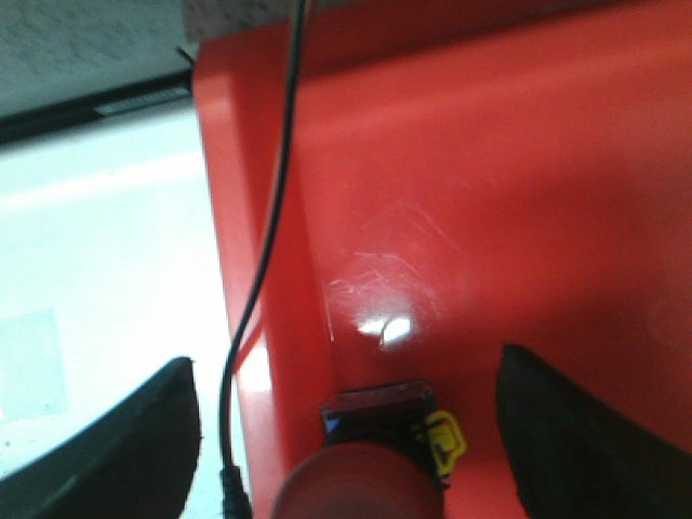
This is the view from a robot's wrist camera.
Is the red tray at pixel (491, 183) left or right of the robot hand?
A. left
B. right
B
If the hand keeps moving straight where it points, how far until the fingertips are level with the red tray at pixel (491, 183)?
A. 2 in
B. 3 in
B
